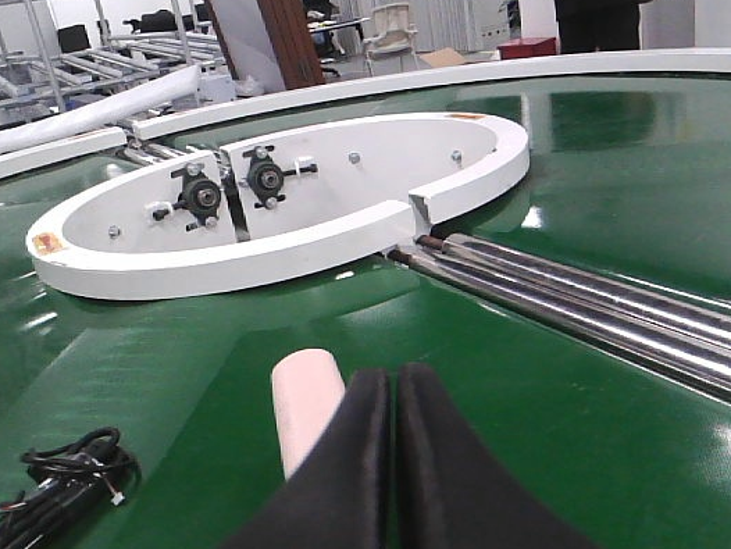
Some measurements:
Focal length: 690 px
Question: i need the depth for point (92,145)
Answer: 155.9 cm

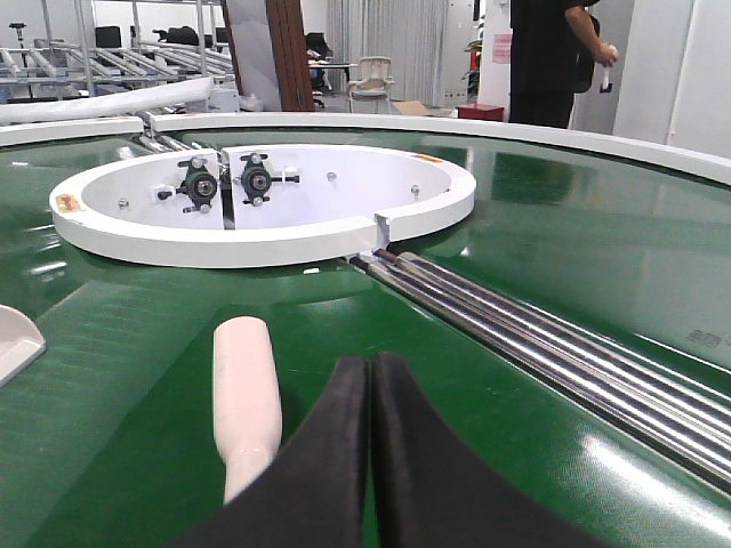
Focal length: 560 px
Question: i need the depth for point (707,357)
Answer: 47.9 cm

